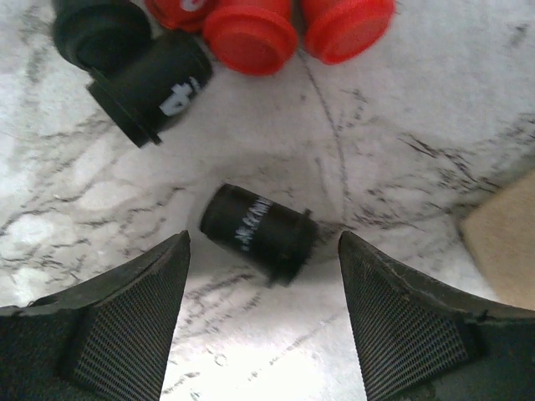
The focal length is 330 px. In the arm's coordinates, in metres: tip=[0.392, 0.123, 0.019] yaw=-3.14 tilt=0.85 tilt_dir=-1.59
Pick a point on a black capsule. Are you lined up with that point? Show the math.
Black capsule: at (260, 231)
Where the gripper would land if lowered vertically: (256, 242)
Error right in the picture ~ 0.002 m
Error up in the picture ~ 0.007 m
Picture right, in the arm's axes = (cos(yaw), sin(yaw)) = (cos(-3.14), sin(-3.14)) = (-1.000, -0.002)
Picture up, in the arm's axes = (-sin(yaw), cos(yaw)) = (0.002, -1.000)
Move = error right * picture right + error up * picture up = 0.002 * (-1.000, -0.002) + 0.007 * (0.002, -1.000) = (-0.002, -0.007) m
New position = tip + move = (0.392, 0.123) + (-0.002, -0.007) = (0.390, 0.116) m
Distance to move = sqrt((-0.002)**2 + (-0.007)**2) = 0.007 m
Lined up (within 0.02 m)? 0.007 < 0.02, so yes
